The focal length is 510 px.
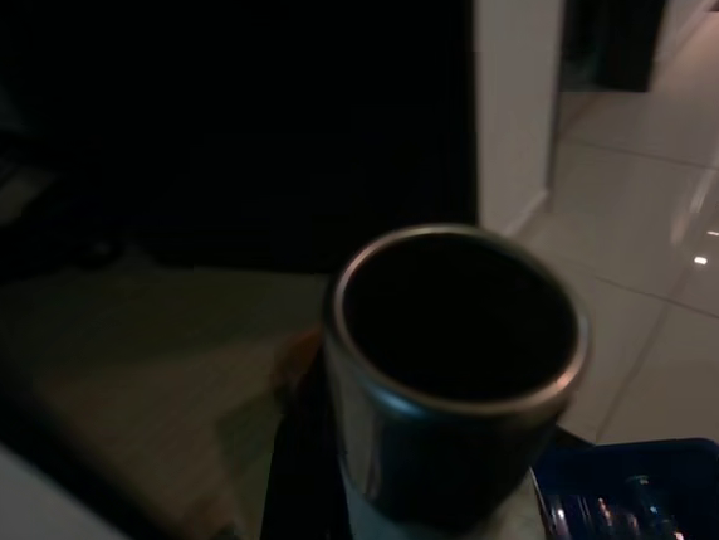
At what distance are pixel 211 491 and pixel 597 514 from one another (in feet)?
1.902

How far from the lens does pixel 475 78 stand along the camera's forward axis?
780 mm

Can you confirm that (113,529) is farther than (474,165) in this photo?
No

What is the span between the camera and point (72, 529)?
47.8cm

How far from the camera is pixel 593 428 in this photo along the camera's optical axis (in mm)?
842

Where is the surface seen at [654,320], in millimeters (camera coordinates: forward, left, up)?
(959, -567, -97)

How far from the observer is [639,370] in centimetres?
89.7

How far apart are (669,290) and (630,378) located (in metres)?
0.230

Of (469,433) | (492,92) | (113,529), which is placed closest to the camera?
(469,433)

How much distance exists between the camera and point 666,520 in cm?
55.8

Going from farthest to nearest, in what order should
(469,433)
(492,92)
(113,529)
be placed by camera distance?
(492,92), (113,529), (469,433)

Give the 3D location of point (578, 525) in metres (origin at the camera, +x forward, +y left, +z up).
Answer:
(0.582, -0.258, -0.300)

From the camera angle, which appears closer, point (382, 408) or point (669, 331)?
point (382, 408)

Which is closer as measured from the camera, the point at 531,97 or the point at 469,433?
the point at 469,433

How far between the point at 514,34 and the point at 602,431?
674 millimetres

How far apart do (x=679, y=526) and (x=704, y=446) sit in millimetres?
97

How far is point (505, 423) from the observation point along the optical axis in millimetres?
56

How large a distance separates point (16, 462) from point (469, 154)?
2.409 feet

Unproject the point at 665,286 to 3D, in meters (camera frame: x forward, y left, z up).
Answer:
(1.006, -0.617, -0.033)

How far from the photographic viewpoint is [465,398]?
0.249 feet

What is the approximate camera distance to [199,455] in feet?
2.856

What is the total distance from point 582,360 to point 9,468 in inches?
19.72

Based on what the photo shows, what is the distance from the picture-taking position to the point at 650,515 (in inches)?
22.27
